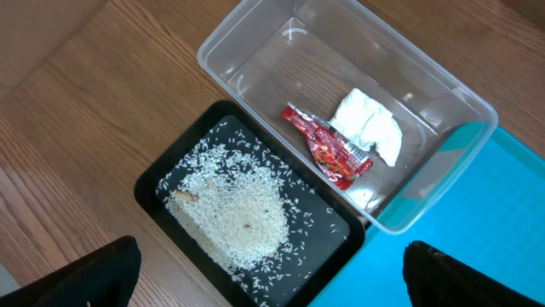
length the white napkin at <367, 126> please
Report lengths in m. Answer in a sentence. Physically, the white napkin at <367, 126> is about 0.101 metres in length.
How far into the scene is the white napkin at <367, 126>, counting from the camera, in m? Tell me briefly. The depth of the white napkin at <367, 126> is 0.369 metres.
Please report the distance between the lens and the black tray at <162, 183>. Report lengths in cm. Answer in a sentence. The black tray at <162, 183> is at a depth of 41.1 centimetres.
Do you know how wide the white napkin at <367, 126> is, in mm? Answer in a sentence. From the image, the width of the white napkin at <367, 126> is estimated at 63 millimetres.
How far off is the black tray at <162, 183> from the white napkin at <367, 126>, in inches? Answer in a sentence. In the real scene, the white napkin at <367, 126> and the black tray at <162, 183> are separated by 12.0 inches, point to point.
